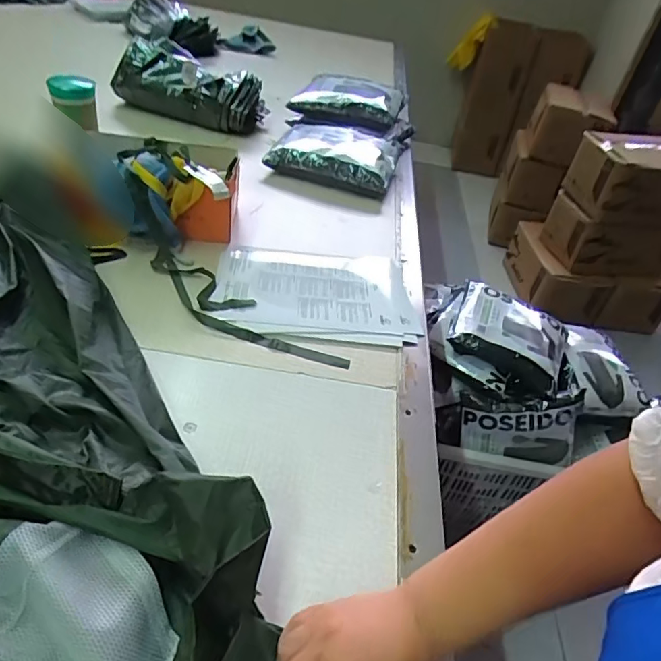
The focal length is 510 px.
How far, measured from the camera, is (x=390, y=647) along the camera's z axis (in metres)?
0.366

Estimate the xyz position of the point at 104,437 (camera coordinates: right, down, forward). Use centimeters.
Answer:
(-24.3, 11.5, 55.0)

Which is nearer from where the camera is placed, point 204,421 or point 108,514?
point 108,514

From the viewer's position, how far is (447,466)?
4.230 feet

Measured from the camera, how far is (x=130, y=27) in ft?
5.899

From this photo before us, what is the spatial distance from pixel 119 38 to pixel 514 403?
185.8 cm

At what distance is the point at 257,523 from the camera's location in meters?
0.442

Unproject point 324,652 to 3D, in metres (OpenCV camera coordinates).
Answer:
(-0.005, 0.230, 0.365)

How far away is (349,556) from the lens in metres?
0.505

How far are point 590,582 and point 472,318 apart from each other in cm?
92.2

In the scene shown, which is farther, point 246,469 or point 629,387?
point 629,387

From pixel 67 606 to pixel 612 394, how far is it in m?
1.328

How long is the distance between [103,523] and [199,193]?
533mm

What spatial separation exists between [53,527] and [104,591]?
0.071 m

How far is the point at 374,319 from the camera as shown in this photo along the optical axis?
2.612 feet

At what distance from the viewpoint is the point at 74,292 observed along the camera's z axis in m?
0.677

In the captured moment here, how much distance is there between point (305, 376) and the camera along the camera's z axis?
688mm

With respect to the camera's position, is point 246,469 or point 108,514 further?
point 246,469

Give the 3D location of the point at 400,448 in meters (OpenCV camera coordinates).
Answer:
(0.085, 0.144, 0.623)

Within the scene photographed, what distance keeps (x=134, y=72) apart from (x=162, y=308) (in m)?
0.834

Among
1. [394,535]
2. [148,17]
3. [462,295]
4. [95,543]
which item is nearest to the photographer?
[95,543]

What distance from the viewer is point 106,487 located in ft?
1.482

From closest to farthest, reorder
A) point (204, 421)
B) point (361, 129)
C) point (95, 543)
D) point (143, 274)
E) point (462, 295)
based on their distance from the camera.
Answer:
point (95, 543) → point (204, 421) → point (143, 274) → point (361, 129) → point (462, 295)
